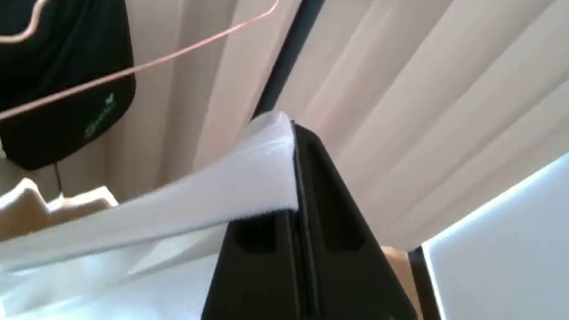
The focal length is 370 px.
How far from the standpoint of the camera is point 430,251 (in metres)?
1.557

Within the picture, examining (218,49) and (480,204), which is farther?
(480,204)

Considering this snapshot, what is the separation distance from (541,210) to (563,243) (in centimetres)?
11.2

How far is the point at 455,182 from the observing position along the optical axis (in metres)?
1.232

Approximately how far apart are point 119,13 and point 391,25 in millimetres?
541

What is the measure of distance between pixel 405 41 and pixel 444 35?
0.258 feet

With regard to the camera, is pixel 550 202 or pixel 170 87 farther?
pixel 550 202

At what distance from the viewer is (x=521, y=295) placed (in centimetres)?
118.0

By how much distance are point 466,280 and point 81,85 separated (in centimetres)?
138.9

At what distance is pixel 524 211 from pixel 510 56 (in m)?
0.615

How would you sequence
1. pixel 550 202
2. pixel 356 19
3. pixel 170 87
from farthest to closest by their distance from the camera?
pixel 550 202
pixel 170 87
pixel 356 19

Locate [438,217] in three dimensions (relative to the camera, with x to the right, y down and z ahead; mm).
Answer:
(571, 213, 1425)

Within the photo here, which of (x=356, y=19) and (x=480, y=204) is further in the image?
(x=480, y=204)

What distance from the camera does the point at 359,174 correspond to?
3.907 ft

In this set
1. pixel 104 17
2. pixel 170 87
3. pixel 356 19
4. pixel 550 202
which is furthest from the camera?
pixel 550 202

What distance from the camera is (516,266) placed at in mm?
1215

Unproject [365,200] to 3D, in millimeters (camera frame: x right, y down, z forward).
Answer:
(280, 139, 1313)

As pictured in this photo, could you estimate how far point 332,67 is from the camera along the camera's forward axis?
2.834ft

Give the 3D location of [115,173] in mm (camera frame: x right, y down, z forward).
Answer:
(-563, 43, 1185)

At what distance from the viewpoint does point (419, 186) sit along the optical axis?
125.5cm

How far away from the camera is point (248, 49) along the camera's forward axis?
0.819 metres

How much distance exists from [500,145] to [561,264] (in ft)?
1.235

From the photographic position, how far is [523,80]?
888mm
